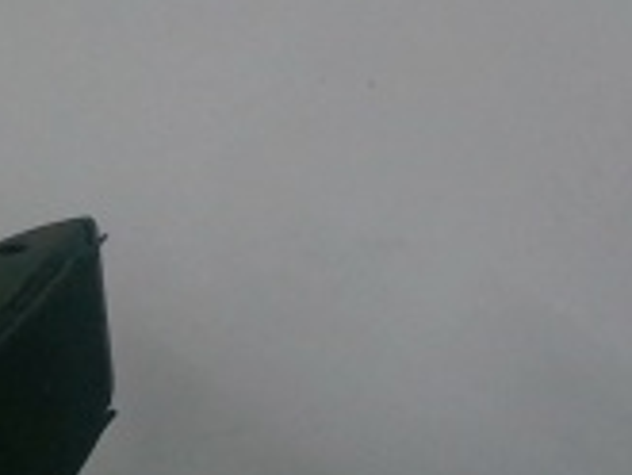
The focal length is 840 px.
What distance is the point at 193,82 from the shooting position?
18.5cm

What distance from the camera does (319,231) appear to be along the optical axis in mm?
165

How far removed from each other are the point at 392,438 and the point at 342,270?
0.113 feet

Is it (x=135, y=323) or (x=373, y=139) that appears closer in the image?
(x=135, y=323)

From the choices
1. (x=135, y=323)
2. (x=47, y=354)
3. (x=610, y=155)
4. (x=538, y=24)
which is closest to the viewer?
(x=47, y=354)

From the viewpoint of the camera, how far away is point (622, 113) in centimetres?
20.1

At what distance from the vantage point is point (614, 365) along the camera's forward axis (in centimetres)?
15.7

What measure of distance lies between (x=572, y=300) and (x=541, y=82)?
65 millimetres

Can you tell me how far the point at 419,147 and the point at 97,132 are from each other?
6.8 cm

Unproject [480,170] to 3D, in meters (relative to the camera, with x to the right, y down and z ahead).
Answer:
(0.037, -0.015, 0.182)

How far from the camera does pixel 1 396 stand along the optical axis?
0.07 meters

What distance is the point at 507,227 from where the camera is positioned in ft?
0.57

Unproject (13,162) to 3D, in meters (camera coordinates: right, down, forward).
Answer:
(-0.058, -0.015, 0.165)

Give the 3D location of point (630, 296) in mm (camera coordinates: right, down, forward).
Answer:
(64, 12, 167)

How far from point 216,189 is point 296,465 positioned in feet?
0.19

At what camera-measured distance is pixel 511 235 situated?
0.17m

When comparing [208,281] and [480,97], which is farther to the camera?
[480,97]

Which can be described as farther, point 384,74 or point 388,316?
point 384,74

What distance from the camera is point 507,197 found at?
179mm

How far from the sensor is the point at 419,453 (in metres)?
0.14

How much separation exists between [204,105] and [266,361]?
63mm

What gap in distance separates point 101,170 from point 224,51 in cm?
4.5

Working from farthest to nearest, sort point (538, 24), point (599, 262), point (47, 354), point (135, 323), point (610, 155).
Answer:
point (538, 24) → point (610, 155) → point (599, 262) → point (135, 323) → point (47, 354)
